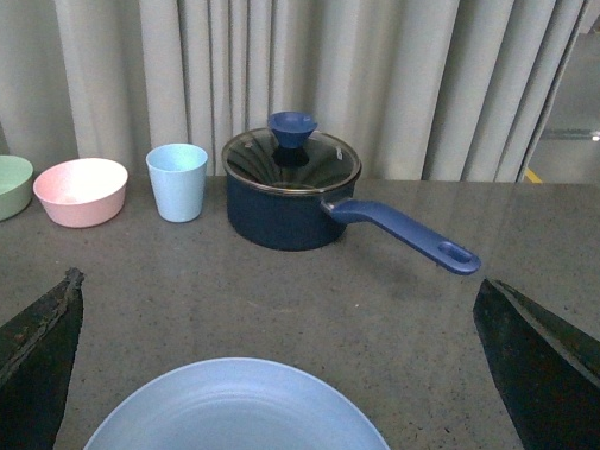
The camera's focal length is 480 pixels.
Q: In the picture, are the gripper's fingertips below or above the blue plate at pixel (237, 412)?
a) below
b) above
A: b
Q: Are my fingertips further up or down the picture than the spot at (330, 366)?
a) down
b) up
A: b
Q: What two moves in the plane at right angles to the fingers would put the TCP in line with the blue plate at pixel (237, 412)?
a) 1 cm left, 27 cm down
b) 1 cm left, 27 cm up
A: a
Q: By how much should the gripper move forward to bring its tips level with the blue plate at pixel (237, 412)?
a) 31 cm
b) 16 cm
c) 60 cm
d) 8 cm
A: b
